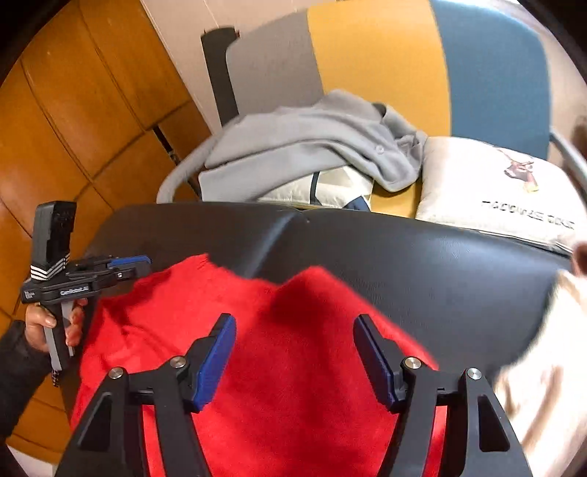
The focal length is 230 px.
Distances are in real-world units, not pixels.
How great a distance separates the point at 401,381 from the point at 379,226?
195 millimetres

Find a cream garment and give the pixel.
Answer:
(543,367)

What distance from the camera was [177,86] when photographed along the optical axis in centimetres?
87.7

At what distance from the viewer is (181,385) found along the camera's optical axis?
6.3 centimetres

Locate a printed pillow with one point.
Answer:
(495, 184)

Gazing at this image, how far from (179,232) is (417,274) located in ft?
1.202

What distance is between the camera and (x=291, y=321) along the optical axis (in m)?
0.183

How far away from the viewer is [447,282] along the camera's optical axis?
17.1 centimetres

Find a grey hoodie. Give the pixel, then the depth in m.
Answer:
(312, 147), 0.470 m

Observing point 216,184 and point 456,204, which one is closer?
point 456,204

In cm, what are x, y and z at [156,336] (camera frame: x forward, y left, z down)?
(21.1, 15.4, 9.0)

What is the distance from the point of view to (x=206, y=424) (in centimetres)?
14.1

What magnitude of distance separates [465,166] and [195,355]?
531mm

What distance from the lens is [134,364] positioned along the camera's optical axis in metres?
0.188

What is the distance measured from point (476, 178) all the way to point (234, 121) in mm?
831

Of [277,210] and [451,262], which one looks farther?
[277,210]

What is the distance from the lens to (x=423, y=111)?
0.446 meters

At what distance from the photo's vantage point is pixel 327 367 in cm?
15.2

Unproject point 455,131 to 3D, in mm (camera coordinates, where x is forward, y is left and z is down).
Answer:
(433, -454, -350)

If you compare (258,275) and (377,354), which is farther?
(258,275)
